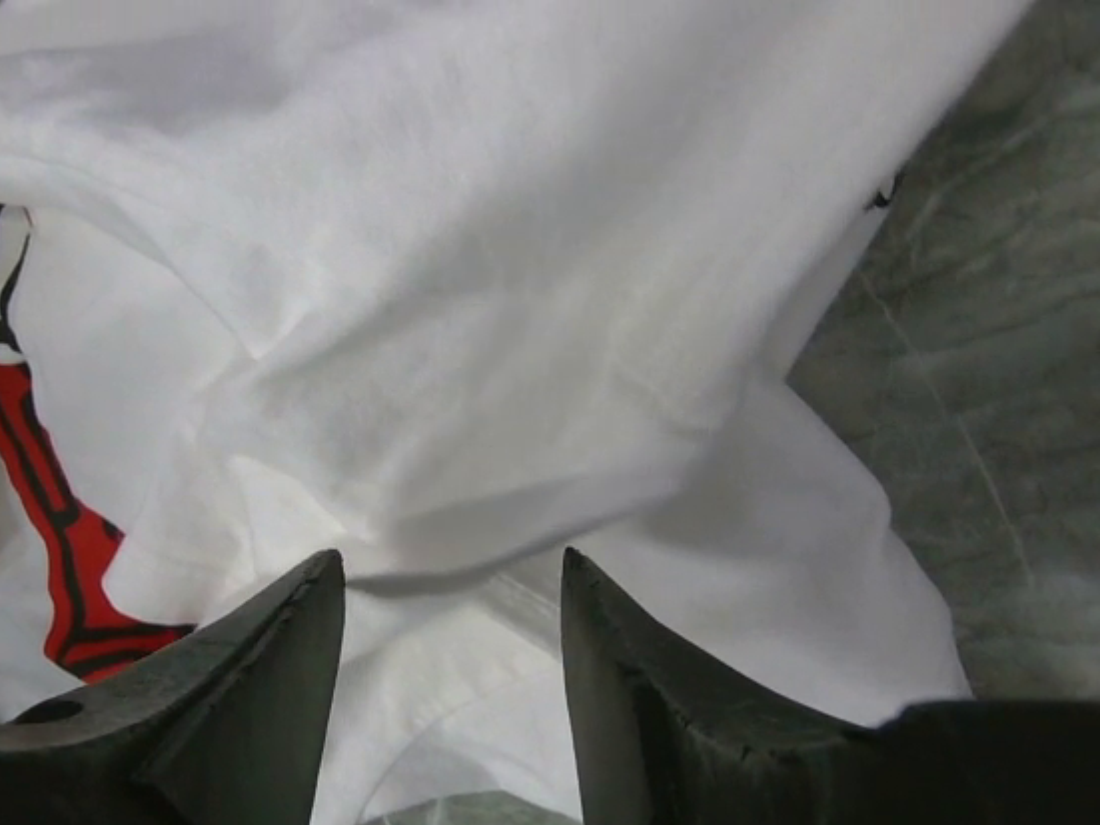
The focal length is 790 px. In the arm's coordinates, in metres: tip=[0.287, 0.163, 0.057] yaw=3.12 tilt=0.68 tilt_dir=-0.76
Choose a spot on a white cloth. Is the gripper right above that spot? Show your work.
White cloth: at (442, 290)
Spot straight below the gripper: (471, 555)
Gap right in the image ≈ 0.003 m
Gap up in the image ≈ 0.055 m
Image right, in the arm's axes = (cos(yaw), sin(yaw)) = (cos(3.12), sin(3.12)) = (-1.000, 0.022)
Image up, in the arm's axes = (-sin(yaw), cos(yaw)) = (-0.022, -1.000)
Move = gap right × image right + gap up × image up = 0.003 × (-1.000, 0.022) + 0.055 × (-0.022, -1.000) = (-0.004, -0.055) m
New position = tip + move = (0.287, 0.163) + (-0.004, -0.055) = (0.283, 0.108) m
Length of the move = √((-0.004)² + (-0.055)²) = 0.055 m
Lined up (within 0.02 m)? 0.055 ≥ 0.02, so no
